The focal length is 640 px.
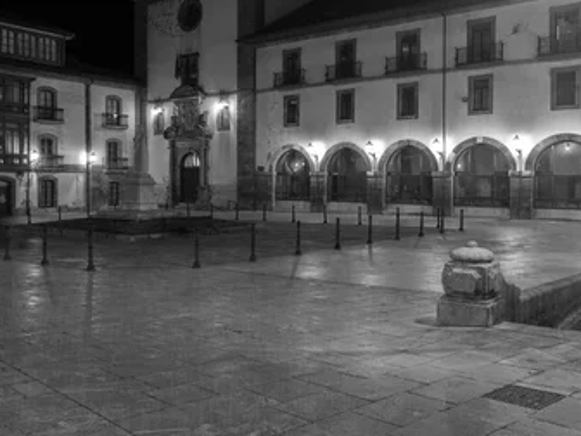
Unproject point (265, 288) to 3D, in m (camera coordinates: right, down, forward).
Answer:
(-0.44, 1.17, 10.80)

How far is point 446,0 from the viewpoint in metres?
34.5

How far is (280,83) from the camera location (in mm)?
41275

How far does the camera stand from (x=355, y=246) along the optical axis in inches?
725

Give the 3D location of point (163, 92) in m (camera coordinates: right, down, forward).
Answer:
(-9.43, -9.31, 46.34)

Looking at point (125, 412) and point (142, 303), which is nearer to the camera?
point (125, 412)

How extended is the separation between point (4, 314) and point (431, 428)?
599cm

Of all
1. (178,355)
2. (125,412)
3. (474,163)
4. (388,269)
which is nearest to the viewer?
(125,412)

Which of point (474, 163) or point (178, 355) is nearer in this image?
point (178, 355)

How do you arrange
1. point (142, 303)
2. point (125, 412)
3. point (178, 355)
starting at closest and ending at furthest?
1. point (125, 412)
2. point (178, 355)
3. point (142, 303)

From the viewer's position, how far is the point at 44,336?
706 centimetres

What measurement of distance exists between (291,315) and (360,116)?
3094 centimetres

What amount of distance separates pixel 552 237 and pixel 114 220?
49.3ft

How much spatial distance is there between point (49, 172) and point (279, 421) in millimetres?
38483

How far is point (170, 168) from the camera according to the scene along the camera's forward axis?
152 feet

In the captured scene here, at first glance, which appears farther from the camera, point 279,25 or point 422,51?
point 279,25

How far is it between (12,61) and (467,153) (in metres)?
27.1

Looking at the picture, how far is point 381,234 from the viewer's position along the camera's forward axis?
2297 cm

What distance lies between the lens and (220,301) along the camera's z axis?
30.8ft

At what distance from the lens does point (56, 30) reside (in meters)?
40.4

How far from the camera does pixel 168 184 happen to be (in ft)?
153

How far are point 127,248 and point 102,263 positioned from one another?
3.71m

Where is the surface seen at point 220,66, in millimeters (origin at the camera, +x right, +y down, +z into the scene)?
(-4879, -10534, 43779)
